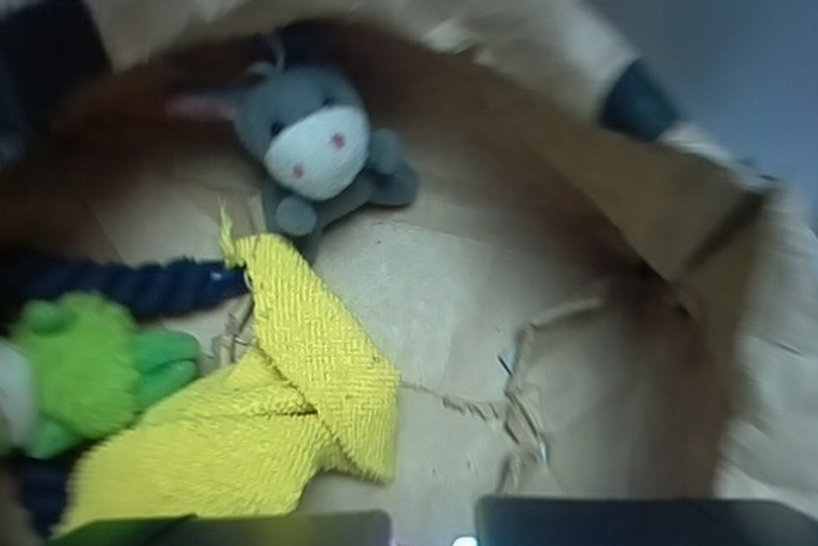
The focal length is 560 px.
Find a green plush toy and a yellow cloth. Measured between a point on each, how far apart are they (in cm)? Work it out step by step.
Green plush toy: pixel (77, 371), depth ≈ 16.5 cm
Yellow cloth: pixel (237, 444), depth ≈ 16.2 cm
Gap in the image plane ≈ 5.4 cm
Depth gap = 16.5 - 16.2 = 0.3 cm
Total distance = √(gap in the image plane² + depth gap²) = √(5.4² + 0.3²) = 5.4 cm
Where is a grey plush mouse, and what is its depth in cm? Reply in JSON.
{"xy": [300, 119], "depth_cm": 16.7}
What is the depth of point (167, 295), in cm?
18.9
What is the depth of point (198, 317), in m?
0.206
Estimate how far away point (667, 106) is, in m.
0.123
